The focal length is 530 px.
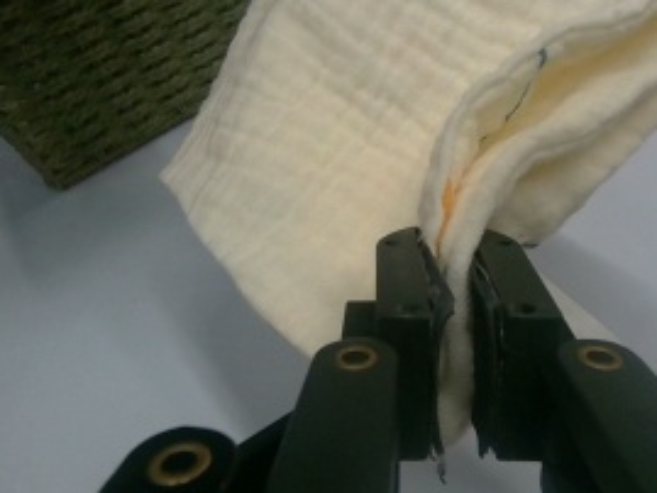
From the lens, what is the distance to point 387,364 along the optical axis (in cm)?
6.9

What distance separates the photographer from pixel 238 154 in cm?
16.8

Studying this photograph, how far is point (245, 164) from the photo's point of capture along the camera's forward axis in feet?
0.543

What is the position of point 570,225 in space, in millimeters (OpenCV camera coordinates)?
(109, -9, 228)

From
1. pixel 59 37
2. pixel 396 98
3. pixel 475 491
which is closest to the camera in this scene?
pixel 396 98

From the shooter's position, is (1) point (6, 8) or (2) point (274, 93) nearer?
(2) point (274, 93)

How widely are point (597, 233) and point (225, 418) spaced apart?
176mm

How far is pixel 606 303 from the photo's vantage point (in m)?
0.202

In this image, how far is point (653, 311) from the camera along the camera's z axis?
0.195 m

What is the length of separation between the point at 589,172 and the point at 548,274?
0.109 metres

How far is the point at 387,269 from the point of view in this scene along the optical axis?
0.090m

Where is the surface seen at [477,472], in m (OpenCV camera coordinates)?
(0.051, 0.078, 0.178)

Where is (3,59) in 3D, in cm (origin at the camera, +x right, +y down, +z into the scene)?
(-15.4, -9.0, 27.4)

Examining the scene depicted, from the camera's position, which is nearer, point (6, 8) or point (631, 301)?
point (631, 301)

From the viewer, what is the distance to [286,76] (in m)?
0.163

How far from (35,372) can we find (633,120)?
0.858 feet

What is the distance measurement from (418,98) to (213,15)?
227 mm

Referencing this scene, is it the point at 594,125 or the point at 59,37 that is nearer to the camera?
the point at 594,125

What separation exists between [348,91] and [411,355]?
0.303 feet

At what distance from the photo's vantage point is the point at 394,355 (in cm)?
7.1

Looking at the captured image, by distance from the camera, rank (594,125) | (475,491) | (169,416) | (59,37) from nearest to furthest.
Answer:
(594,125), (475,491), (169,416), (59,37)

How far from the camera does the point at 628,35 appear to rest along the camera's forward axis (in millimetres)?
102
